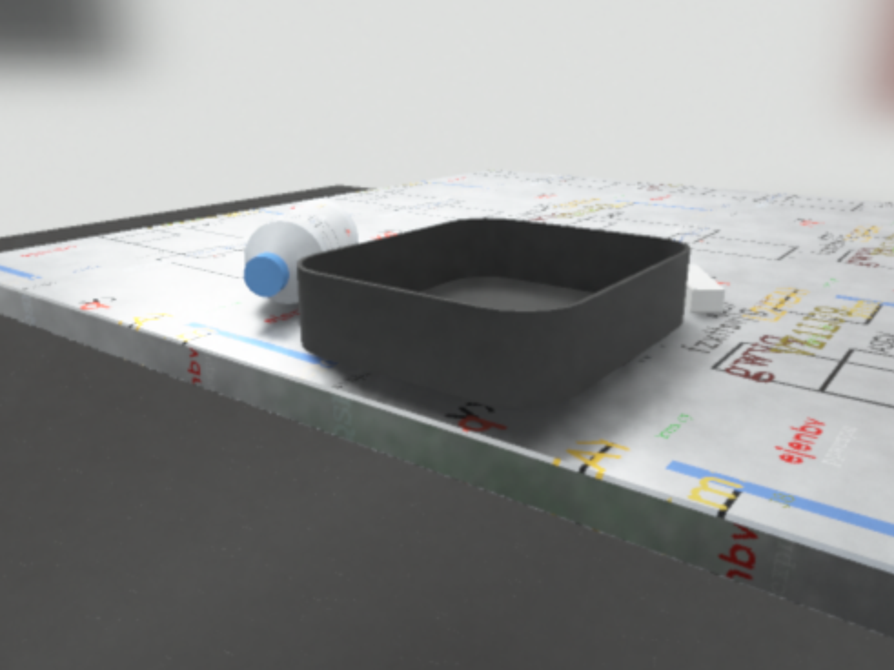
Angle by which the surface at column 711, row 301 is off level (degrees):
90°
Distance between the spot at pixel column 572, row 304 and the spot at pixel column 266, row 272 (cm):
24 cm
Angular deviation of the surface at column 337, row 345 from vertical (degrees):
0°
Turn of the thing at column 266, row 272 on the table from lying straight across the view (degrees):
82°
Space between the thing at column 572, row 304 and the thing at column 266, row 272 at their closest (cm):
3 cm
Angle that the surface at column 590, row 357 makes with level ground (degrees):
90°
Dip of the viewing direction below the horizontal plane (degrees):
18°
